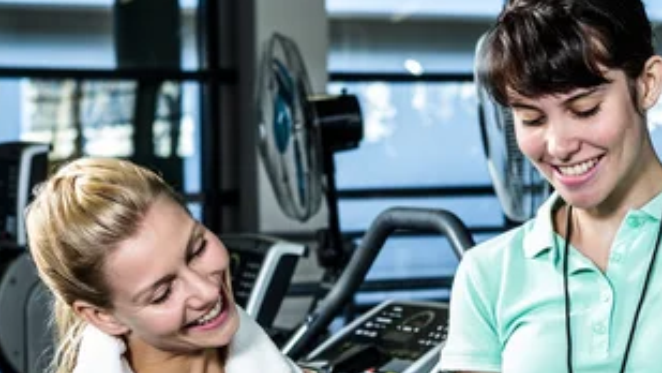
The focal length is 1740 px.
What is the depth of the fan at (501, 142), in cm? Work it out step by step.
Endpoints: (475, 50), (537, 210)
Real size ≈ 29.2 cm
Size in pixels = sqrt((537 - 475)^2 + (210 - 50)^2) = 172 px
Depth = focal length * real size / size in pixels = 1740 * 29.2 / 172 = 295.4 cm
